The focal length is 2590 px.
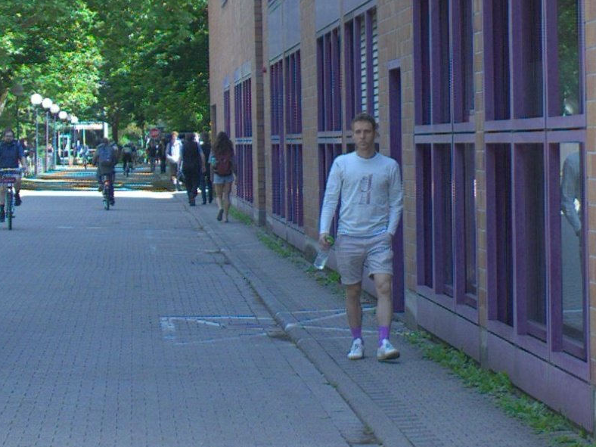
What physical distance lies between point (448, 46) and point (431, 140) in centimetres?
79

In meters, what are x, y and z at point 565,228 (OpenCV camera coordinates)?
(1.56, 0.03, 15.14)

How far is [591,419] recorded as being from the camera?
43.4 ft

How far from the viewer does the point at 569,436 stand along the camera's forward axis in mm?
13469

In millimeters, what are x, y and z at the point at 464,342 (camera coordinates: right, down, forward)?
(1203, 857, 18853)

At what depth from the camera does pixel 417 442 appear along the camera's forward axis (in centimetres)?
1378

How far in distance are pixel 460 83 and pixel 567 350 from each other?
5122mm

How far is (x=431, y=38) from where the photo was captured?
2050cm

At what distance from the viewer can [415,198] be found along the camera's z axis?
1831cm

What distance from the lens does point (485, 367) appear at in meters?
17.6

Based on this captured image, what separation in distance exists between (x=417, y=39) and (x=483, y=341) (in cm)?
472

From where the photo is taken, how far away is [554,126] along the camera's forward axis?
54.0 feet

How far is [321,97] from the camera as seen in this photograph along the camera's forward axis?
35320mm

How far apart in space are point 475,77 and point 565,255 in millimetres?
2608

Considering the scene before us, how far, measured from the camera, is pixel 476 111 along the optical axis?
18.0 metres

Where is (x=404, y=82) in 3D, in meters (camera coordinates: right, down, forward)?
(0.94, -1.23, 22.88)

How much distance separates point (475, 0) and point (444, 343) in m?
3.23
